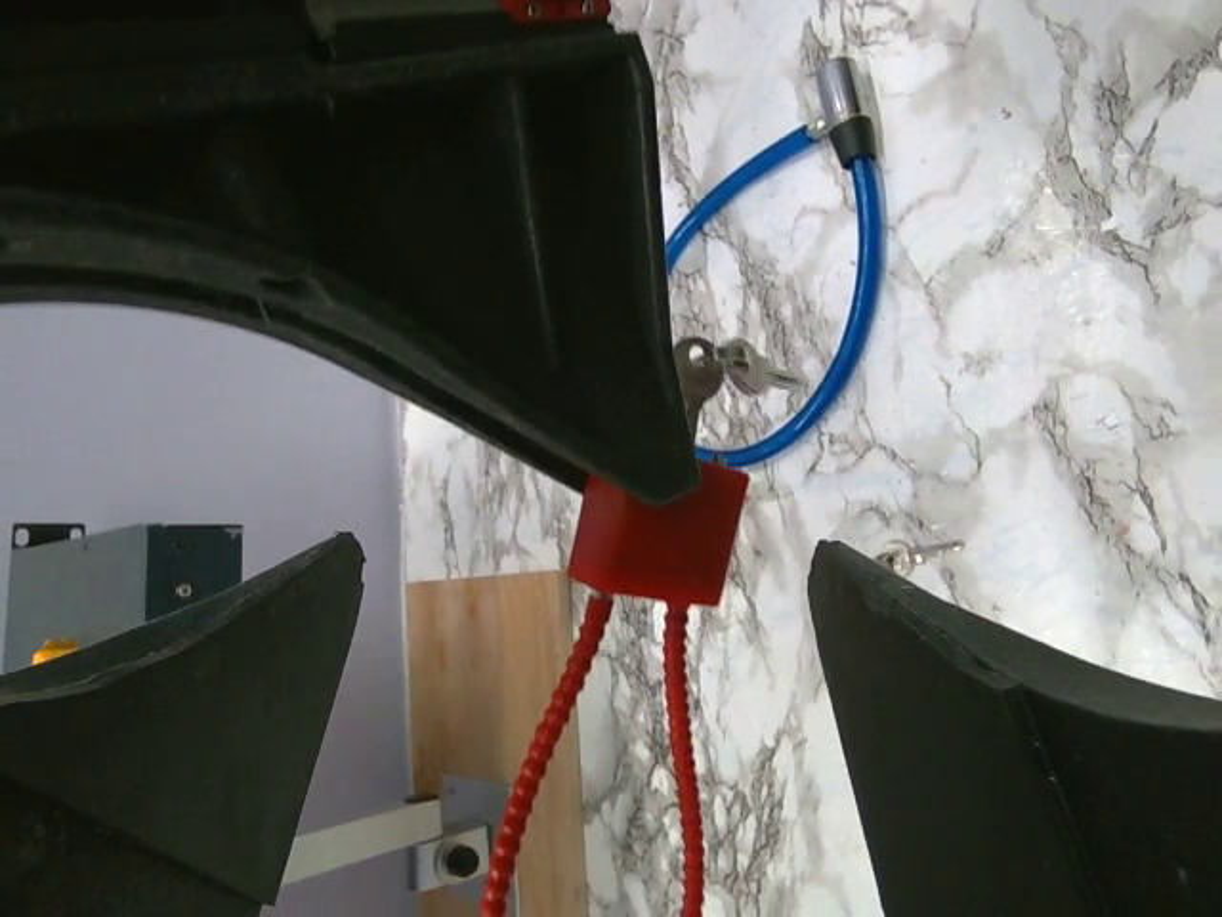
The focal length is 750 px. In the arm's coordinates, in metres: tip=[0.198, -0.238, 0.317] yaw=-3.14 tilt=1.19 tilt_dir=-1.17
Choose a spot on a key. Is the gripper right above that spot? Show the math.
Key: at (701, 373)
Where the gripper would land: (602, 562)
Gap right in the image: about 0.010 m
Gap up in the image: about 0.042 m
Image right, in the arm's axes = (cos(yaw), sin(yaw)) = (cos(-3.14), sin(-3.14)) = (-1.000, -0.002)
Image up, in the arm's axes = (-sin(yaw), cos(yaw)) = (0.002, -1.000)
Move = gap right * image right + gap up * image up = 0.010 * (-1.000, -0.002) + 0.042 * (0.002, -1.000) = (-0.010, -0.042) m
Target = tip + move = (0.198, -0.238) + (-0.010, -0.042) = (0.188, -0.280) m
Length of the move = sqrt((-0.010)^2 + (-0.042)^2) = 0.043 m
Lined up (within 0.02 m)? 0.043 >= 0.02, so no
